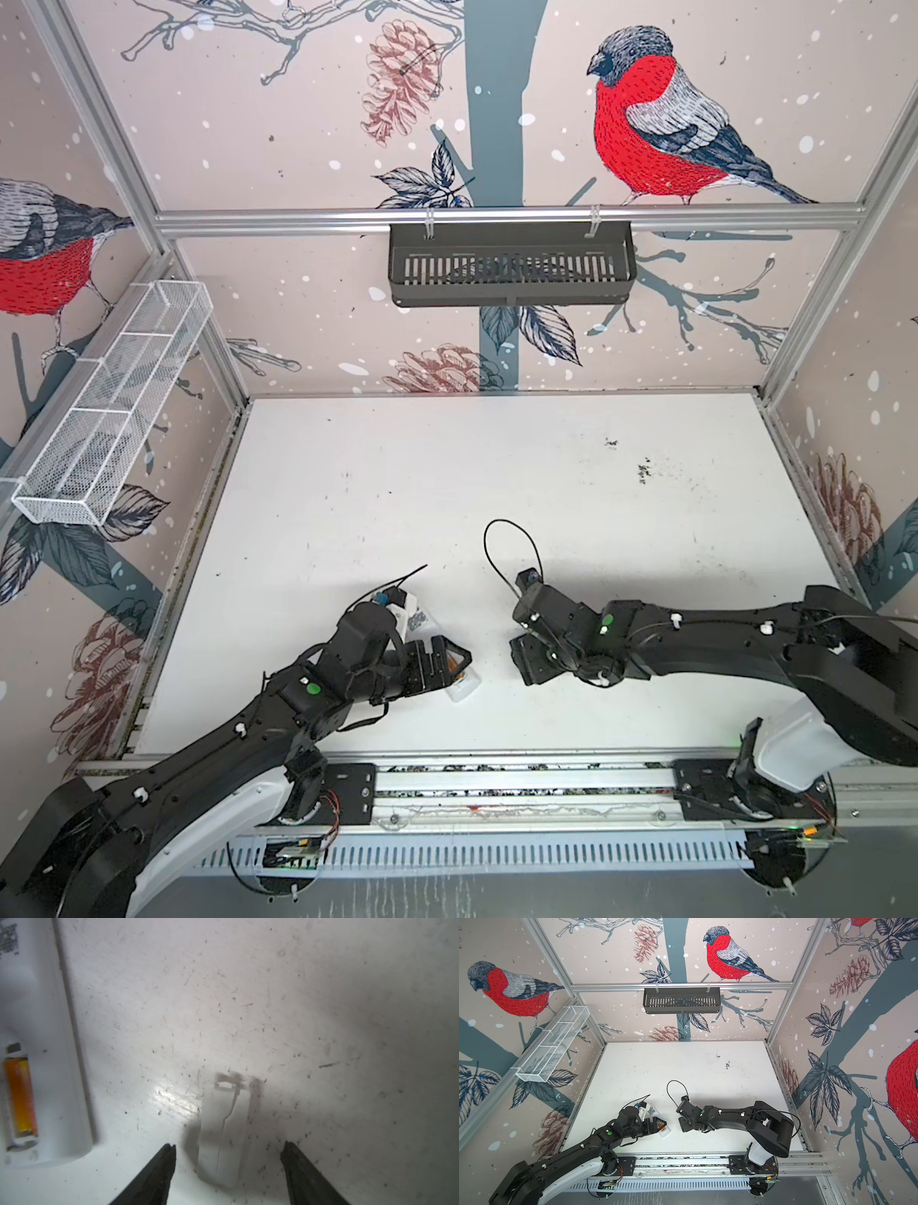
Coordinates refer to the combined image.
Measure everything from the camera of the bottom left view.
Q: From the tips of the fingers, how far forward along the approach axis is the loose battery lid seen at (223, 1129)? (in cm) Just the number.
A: 1
